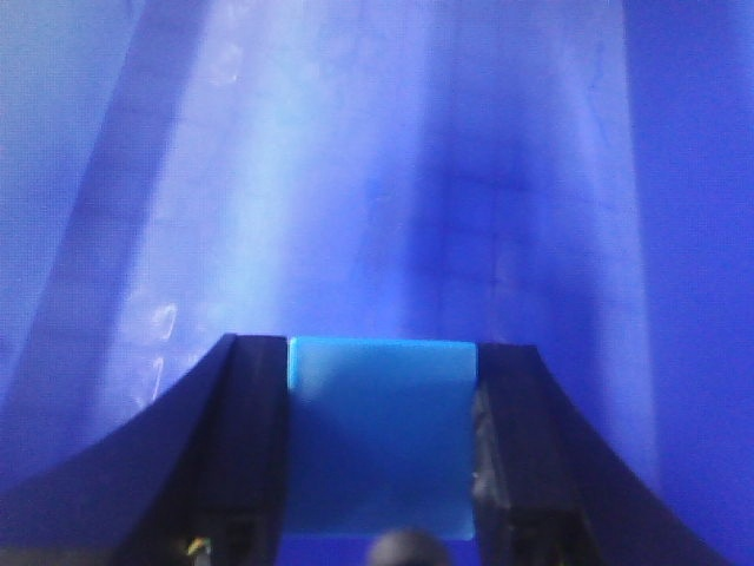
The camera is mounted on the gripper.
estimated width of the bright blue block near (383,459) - 1.2 inches
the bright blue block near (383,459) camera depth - 3.9 inches
